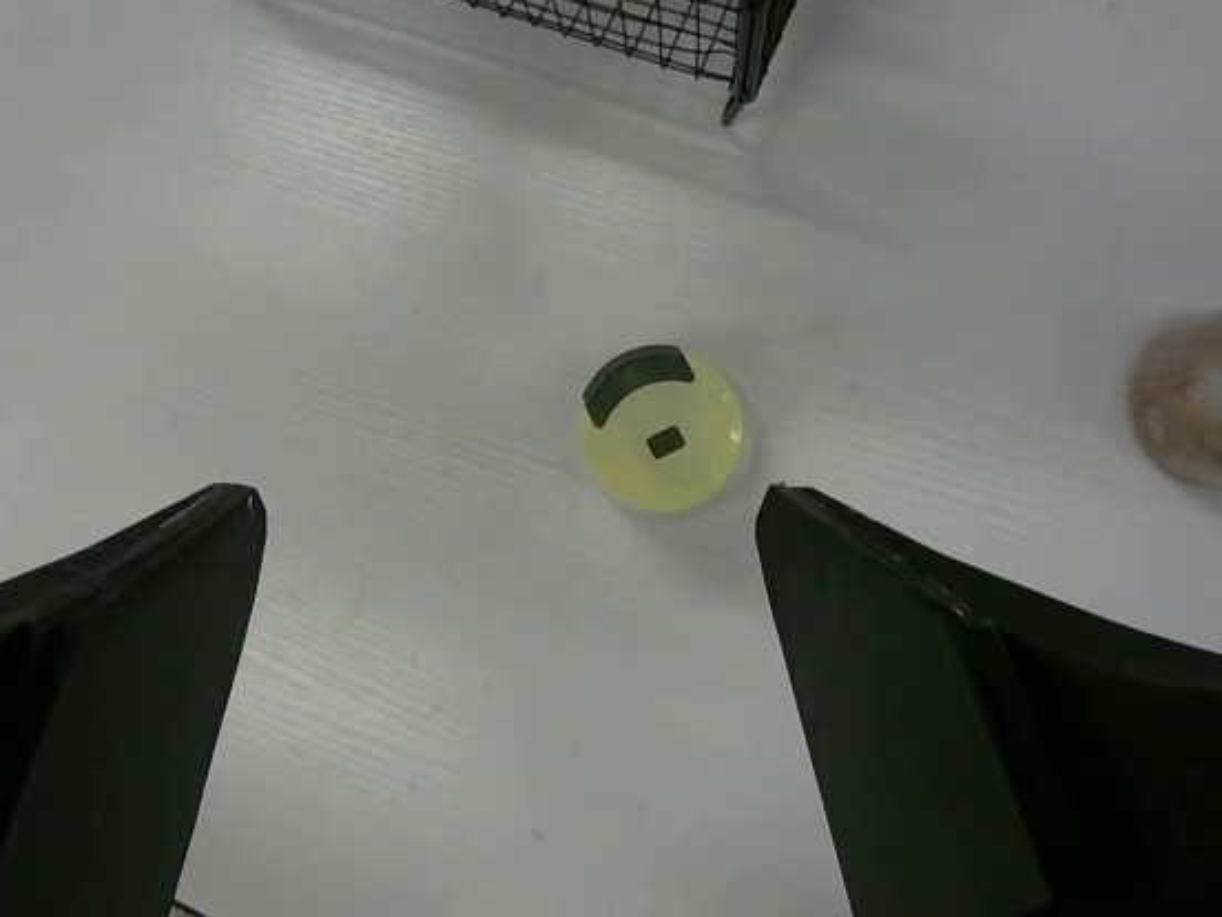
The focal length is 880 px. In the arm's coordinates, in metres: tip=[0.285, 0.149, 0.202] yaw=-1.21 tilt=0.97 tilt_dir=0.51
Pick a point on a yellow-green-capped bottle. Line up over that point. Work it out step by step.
Yellow-green-capped bottle: at (665, 435)
Going straight down, the gripper lands at: (620, 482)
Offset right in the image ≈ 0.022 m
Offset up in the image ≈ 0.014 m
Image right, in the arm's axes = (cos(yaw), sin(yaw)) = (cos(-1.21), sin(-1.21)) = (0.353, -0.936)
Image up, in the arm's axes = (-sin(yaw), cos(yaw)) = (0.936, 0.353)
Move = offset right * image right + offset up * image up = 0.022 * (0.353, -0.936) + 0.014 * (0.936, 0.353) = (0.021, -0.016) m
Target = tip + move = (0.285, 0.149) + (0.021, -0.016) = (0.306, 0.133) m
Length of the move = sqrt(0.021^2 + (-0.016)^2) = 0.026 m
Lined up before the move (within 0.02 m)? 0.026 >= 0.02, so no
